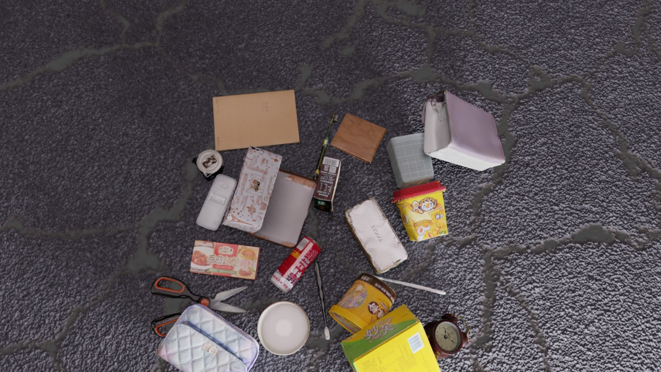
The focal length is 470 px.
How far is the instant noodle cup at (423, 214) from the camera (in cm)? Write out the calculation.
Opposite edges: (392, 201), (446, 188)
True size ≈ 13.0 cm
Size in the image = √((446 - 392)² + (201 - 188)²) = 56 px
Depth = focal length · true size / size in the image = 470 · 13.0 / 56 = 109.1 cm
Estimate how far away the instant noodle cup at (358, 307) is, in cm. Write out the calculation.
Opposite edges: (384, 282), (343, 327)
True size ≈ 13.4 cm
Size in the image = √((384 - 343)² + (327 - 282)²) = 61 px
Depth = focal length · true size / size in the image = 470 · 13.4 / 61 = 103.2 cm
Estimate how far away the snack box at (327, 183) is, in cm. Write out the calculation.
Opposite edges: (331, 157), (321, 210)
True size ≈ 12.7 cm
Size in the image = √((331 - 321)² + (210 - 157)²) = 54 px
Depth = focal length · true size / size in the image = 470 · 12.7 / 54 = 110.5 cm
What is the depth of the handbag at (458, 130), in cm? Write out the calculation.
Opposite edges: (423, 150), (503, 150)
True size ≈ 19.0 cm
Size in the image = 503 - 423 = 80 px
Depth = focal length · true size / size in the image = 470 · 19.0 / 80 = 111.6 cm
